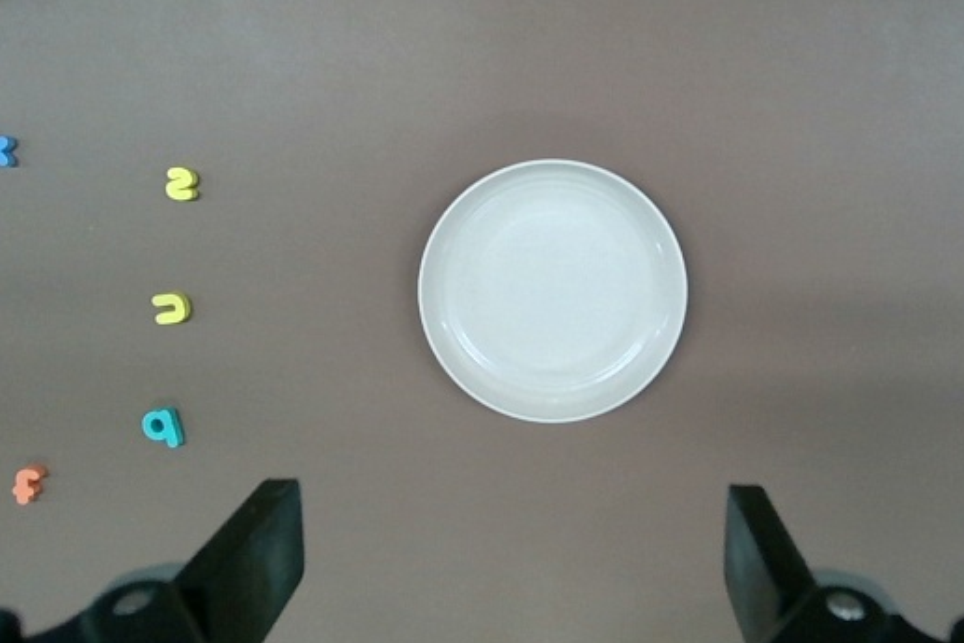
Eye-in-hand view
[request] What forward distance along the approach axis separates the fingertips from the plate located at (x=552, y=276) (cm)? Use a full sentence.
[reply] Along the gripper's pointing direction, the plate located at (x=552, y=276) lies ahead of the fingertips by 38.7cm.
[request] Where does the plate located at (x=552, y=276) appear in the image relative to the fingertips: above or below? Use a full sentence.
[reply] In the image, the plate located at (x=552, y=276) is above the fingertips.
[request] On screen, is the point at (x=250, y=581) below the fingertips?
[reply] Yes.
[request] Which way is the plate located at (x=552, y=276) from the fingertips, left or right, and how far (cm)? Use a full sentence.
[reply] Measured left/right from the fingertips, the plate located at (x=552, y=276) sits 0.3cm to the right.
